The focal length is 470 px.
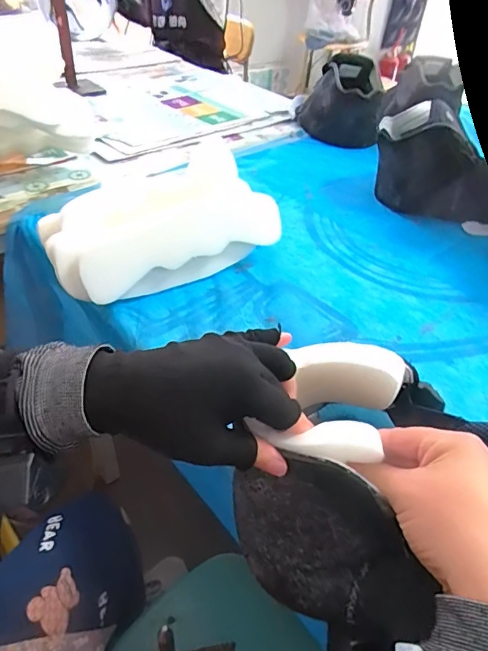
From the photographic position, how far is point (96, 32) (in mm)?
1739

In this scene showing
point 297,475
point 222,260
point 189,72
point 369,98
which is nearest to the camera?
point 297,475

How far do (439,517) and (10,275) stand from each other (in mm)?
745

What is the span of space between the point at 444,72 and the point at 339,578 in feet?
3.940

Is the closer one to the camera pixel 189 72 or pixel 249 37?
pixel 189 72

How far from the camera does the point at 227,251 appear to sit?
2.053 feet

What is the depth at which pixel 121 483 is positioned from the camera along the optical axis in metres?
1.381

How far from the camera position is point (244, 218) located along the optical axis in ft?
2.082

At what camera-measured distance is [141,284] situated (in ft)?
1.909

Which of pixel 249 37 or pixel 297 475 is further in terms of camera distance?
pixel 249 37

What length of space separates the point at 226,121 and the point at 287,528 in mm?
1009

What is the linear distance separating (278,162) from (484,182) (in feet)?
1.274

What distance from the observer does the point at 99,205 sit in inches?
22.04

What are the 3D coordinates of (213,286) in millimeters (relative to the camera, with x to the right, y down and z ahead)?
(-41, -52, 630)

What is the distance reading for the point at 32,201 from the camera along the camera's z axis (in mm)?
764

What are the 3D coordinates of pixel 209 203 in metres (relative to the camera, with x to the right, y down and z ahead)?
(-0.045, -0.161, 0.614)

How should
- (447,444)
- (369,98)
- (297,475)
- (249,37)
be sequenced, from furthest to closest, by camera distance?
(249,37) > (369,98) > (297,475) > (447,444)

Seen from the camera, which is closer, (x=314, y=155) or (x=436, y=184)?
(x=436, y=184)

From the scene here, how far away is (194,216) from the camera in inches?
23.56

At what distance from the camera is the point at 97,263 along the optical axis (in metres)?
0.550

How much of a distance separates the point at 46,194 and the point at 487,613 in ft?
2.673

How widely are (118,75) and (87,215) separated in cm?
106.5

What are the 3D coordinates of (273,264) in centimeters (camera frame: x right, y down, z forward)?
(4.3, -8.8, 67.7)
